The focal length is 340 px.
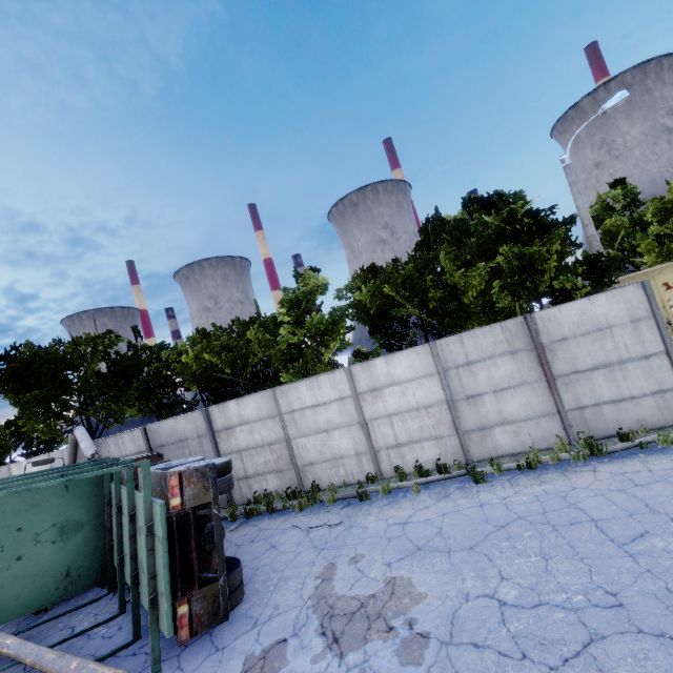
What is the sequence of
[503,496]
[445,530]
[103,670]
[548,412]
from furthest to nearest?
1. [548,412]
2. [503,496]
3. [445,530]
4. [103,670]

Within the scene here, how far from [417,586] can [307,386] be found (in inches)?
258

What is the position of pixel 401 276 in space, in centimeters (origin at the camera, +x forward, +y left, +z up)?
(1245, -239, 224)

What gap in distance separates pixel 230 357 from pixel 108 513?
20.0 feet

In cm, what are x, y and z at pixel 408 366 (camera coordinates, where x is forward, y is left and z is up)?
(1038, -222, -92)

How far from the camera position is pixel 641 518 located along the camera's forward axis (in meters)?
5.72

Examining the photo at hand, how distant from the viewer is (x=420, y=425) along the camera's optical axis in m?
10.3

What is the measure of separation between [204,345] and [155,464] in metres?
5.88

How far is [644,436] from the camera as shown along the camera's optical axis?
846cm

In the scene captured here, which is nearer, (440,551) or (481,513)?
(440,551)

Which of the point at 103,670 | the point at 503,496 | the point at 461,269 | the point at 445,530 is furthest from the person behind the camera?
the point at 461,269

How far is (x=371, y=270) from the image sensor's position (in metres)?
14.5

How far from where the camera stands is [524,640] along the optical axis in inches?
167

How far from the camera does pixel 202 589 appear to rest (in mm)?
6074

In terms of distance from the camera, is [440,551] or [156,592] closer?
[156,592]

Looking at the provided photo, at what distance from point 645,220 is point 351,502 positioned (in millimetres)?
28667

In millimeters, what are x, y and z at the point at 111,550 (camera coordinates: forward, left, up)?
(8727, 5822, -5550)

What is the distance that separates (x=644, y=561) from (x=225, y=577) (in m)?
6.65

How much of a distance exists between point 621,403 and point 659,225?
21883 mm

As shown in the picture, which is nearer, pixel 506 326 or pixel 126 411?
pixel 506 326

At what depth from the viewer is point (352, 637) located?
5070mm

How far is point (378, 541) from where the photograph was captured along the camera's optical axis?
7398mm

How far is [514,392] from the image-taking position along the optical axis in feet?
31.7
